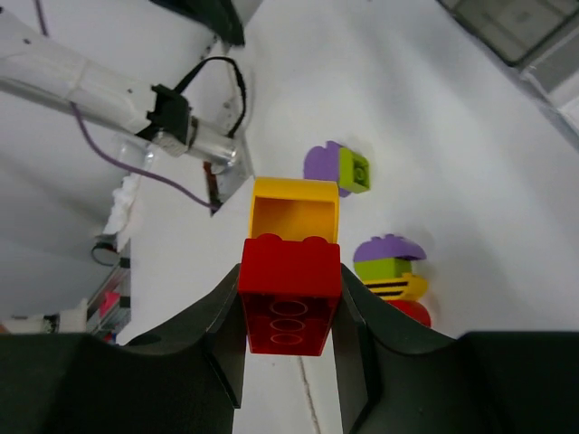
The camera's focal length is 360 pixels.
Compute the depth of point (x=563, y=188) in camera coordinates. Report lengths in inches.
~10.5 inches
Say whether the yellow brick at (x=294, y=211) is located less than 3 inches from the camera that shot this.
No
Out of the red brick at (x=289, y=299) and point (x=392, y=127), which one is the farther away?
Point (x=392, y=127)
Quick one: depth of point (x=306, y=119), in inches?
~20.1 inches
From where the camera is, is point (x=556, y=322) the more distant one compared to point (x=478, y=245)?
No
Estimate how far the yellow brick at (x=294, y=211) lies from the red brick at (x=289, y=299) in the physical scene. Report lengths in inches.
~1.4 inches
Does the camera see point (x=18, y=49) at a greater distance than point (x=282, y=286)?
Yes
